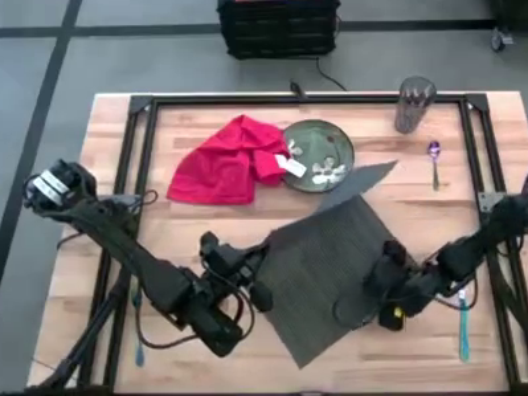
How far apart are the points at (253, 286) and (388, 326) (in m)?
0.309
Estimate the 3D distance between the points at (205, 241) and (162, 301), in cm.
16.6
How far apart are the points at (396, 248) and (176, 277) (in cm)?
49.3
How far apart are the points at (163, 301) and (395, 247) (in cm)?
51.1
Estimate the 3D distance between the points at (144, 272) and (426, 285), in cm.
49.5
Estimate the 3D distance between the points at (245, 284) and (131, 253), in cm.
21.8
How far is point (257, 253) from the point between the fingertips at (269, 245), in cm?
3.6
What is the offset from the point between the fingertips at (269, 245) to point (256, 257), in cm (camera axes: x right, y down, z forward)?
-2.3, 1.6, -3.5
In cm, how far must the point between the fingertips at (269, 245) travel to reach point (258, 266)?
4.7
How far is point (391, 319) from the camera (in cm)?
86.1
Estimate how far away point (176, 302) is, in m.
0.680
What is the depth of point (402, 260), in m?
0.949
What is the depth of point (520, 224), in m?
0.684
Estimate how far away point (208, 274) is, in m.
0.761
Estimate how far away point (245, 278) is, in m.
0.776
